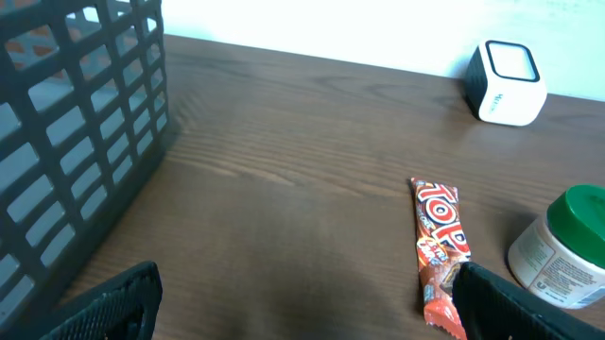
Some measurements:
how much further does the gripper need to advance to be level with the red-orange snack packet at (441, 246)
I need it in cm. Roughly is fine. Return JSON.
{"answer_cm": 14}
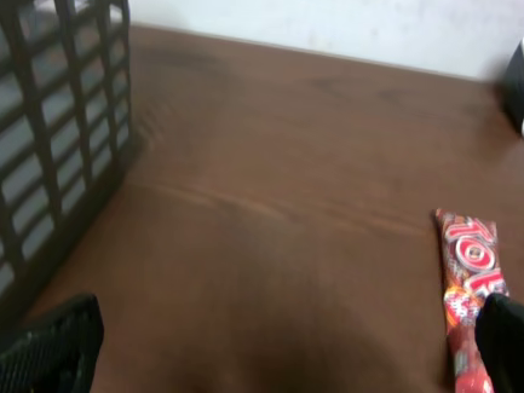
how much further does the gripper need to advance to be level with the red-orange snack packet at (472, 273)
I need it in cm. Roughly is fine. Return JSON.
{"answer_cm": 15}
